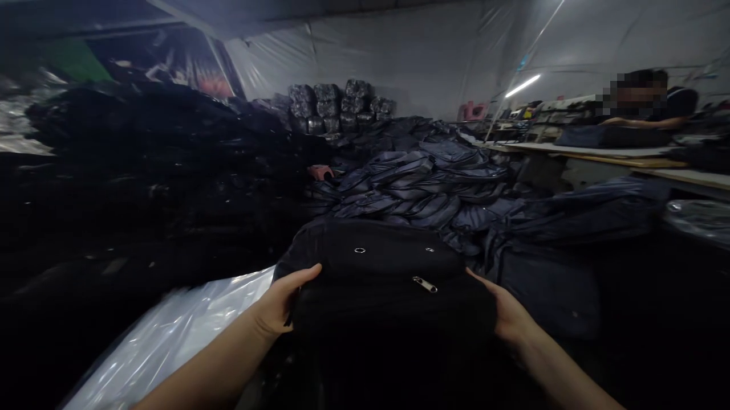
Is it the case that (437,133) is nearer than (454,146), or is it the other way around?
(454,146)

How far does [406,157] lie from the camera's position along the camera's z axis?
53.09 inches

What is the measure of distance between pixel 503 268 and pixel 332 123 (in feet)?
14.692

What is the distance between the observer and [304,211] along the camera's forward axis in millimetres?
1501

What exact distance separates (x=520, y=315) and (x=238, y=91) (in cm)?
591.2

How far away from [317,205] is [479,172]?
132.1cm

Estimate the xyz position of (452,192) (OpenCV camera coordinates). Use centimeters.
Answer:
(58.7, -13.6, 128.6)

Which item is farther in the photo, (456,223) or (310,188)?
(310,188)

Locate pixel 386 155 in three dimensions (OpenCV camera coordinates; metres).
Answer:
(0.143, -0.605, 1.591)

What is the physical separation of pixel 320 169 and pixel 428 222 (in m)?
1.842

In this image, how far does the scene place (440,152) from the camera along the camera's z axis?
1.355m

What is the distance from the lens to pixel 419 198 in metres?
1.314

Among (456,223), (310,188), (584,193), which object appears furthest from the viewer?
(310,188)

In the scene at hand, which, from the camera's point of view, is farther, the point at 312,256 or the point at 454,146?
the point at 454,146

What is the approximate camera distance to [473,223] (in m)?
1.150

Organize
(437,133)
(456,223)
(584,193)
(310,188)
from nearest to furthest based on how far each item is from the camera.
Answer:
(584,193), (456,223), (310,188), (437,133)

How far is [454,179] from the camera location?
47.79 inches

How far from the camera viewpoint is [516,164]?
2204 mm

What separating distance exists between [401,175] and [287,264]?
1193 mm

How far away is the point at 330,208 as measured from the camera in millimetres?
1673

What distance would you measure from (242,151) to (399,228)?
1503 millimetres

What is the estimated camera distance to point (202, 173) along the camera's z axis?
119.1cm

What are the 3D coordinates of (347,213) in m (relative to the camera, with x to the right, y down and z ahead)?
(-0.184, 0.072, 1.473)
